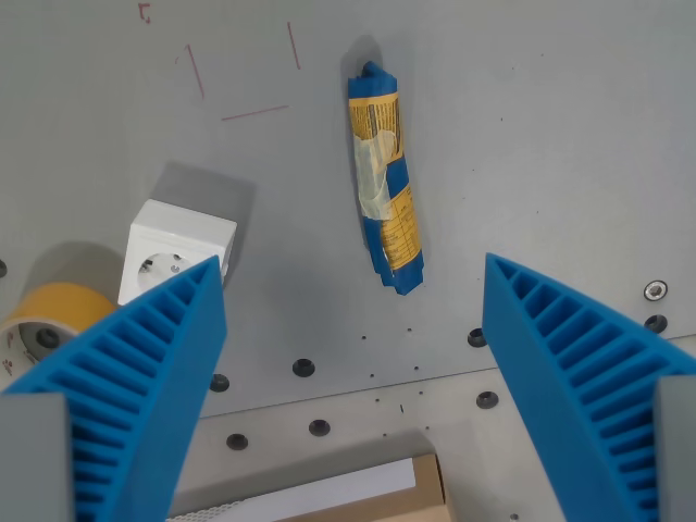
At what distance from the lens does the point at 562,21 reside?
415 millimetres

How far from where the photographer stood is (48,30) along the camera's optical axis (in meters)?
0.411

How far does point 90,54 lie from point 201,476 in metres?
0.353

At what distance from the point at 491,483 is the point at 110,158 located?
41.1cm

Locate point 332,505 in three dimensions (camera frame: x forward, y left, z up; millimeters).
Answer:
(552, 16, -198)

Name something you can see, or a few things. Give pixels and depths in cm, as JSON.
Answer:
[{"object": "blue bag", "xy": [386, 178], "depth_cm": 42.7}, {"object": "grey worktop", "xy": [522, 140], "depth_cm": 44.7}, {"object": "white socket block", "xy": [174, 252], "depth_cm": 42.8}]

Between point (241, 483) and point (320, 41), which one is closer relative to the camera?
point (320, 41)

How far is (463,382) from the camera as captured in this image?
53.3cm

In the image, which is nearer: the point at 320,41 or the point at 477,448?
the point at 320,41

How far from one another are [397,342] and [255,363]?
11.4 centimetres

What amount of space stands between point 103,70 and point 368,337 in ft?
0.869

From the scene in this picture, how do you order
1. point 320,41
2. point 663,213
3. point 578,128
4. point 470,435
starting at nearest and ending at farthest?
point 320,41
point 578,128
point 663,213
point 470,435

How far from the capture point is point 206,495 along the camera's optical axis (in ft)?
1.910

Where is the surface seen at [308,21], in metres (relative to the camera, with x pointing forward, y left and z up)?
(0.411, 0.027, 0.154)

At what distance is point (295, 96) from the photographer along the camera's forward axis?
16.96 inches

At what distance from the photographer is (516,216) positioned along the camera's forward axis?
1.547 ft

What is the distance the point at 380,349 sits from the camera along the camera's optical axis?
1.700 ft

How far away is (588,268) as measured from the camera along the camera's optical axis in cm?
49.1
